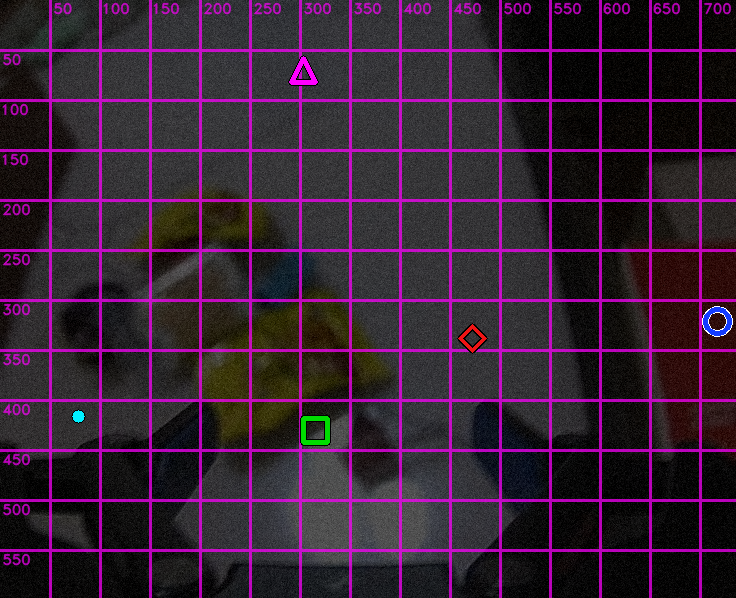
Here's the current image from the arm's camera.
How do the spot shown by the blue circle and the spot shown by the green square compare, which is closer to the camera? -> The spot shown by the green square
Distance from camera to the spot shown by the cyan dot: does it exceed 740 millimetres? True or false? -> False
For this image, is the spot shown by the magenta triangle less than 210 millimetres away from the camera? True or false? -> False
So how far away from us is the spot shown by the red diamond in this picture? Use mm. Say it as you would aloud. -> Three hundred thirty millimetres
